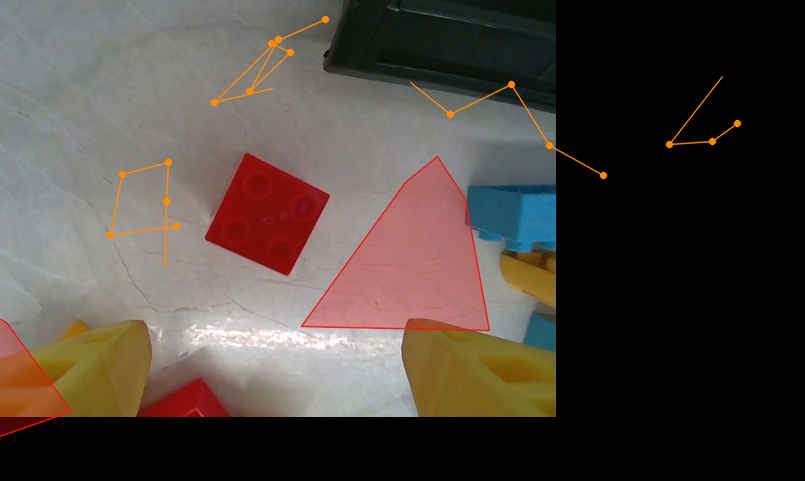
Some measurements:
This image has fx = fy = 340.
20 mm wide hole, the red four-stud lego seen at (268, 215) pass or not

No.

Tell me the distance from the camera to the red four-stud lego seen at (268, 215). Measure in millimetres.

109 mm.

